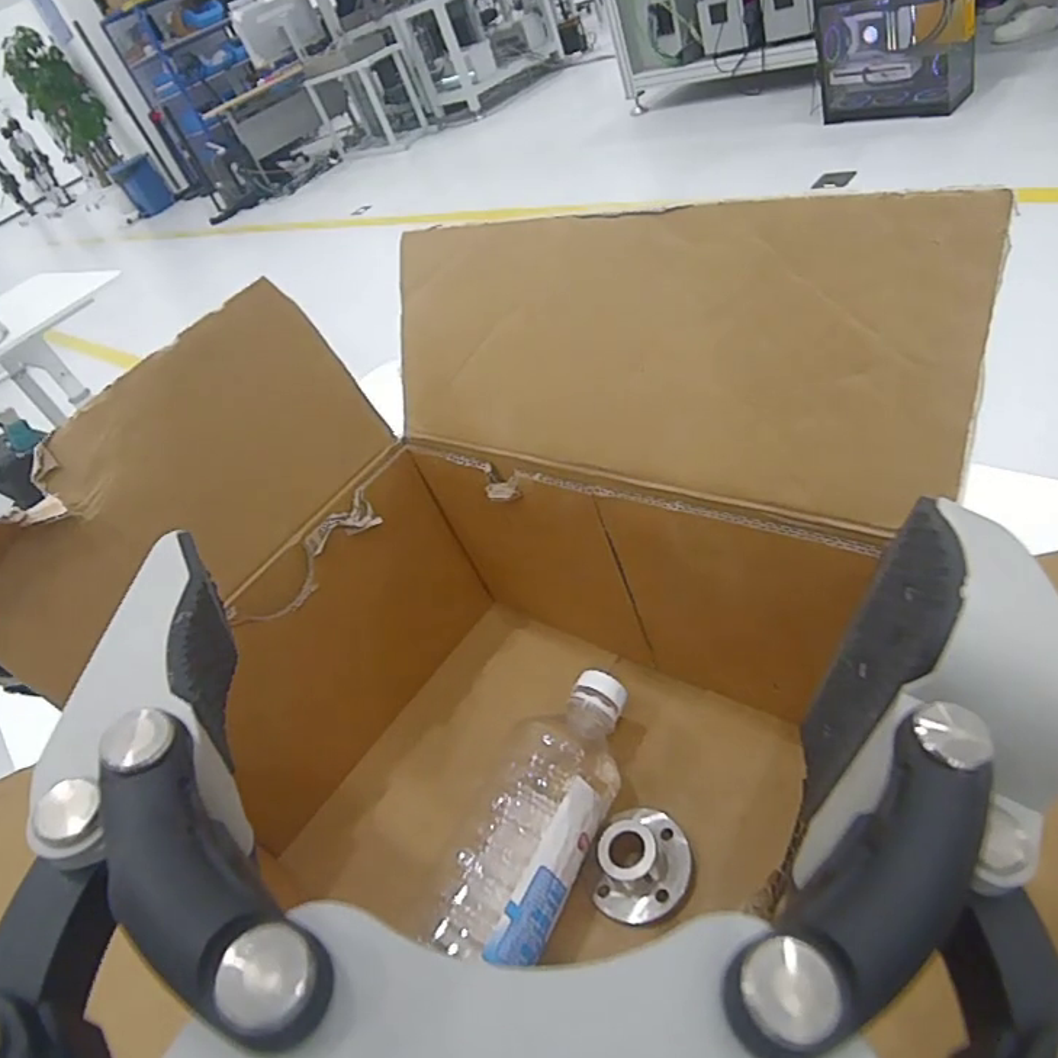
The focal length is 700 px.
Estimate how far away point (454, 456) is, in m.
0.398
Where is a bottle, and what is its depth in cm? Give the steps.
Pixel: (553, 788)
Edges: (486, 795), (591, 844)
Size in the image = sqrt((591 - 486)^2 + (844 - 795)^2) = 116 px
Physical size: about 5.9 cm
Depth = focal length * physical size / size in the image = 700 * 5.9 / 116 = 35.6 cm
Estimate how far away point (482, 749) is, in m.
0.431
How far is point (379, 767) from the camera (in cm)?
44.6
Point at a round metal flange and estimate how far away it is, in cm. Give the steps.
Pixel: (645, 856)
Edges: (596, 863), (693, 871)
Size in the image = sqrt((693 - 596)^2 + (871 - 863)^2) = 97 px
Physical size: about 4.7 cm
Depth = focal length * physical size / size in the image = 700 * 4.7 / 97 = 33.9 cm
